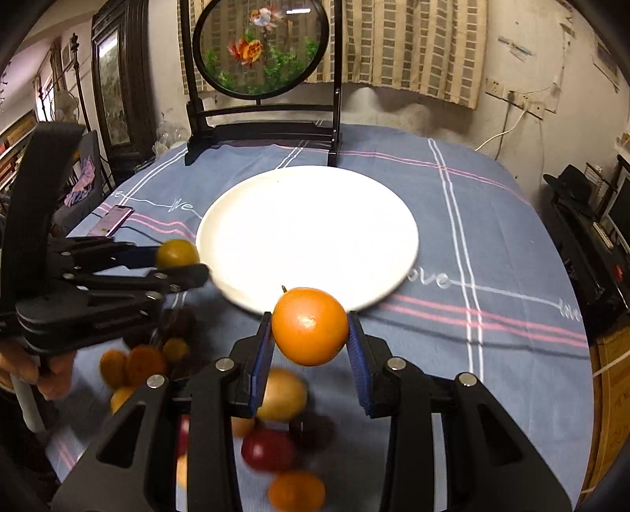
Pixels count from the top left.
Quick one: pixel x=304, y=65 nearer the lens than pixel x=226, y=344?
[A] No
[B] Yes
Answer: [A]
Roughly how far is pixel x=292, y=137 from pixel x=351, y=390 in the actual scene?
[A] 89.4 cm
[B] 310.4 cm
[C] 47.9 cm
[D] 166.5 cm
Answer: [C]
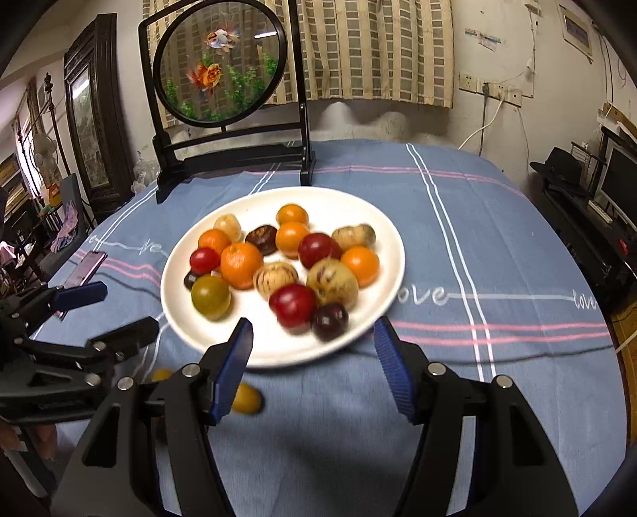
Quick one: pixel x=139, y=156 nearer the lens than pixel x=435, y=189?
[A] Yes
[B] No
Answer: [B]
Roughly how far is pixel x=296, y=350 from pixel x=275, y=232 in the actual scene?
[A] 19.4 cm
[B] 13.7 cm
Answer: [B]
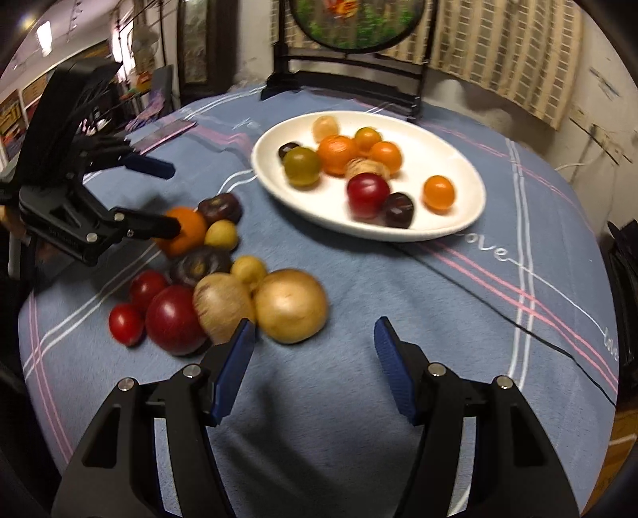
Quick one: pixel x=446, y=204 nearer the lens than pixel x=350, y=459?
[A] No
[B] Yes
Answer: [A]
Roughly how far is pixel x=434, y=332 from pixel x=336, y=226 in the actual scene?
[A] 6.9 cm
[B] 10.1 cm
[C] 14.8 cm
[D] 4.7 cm
Answer: [B]
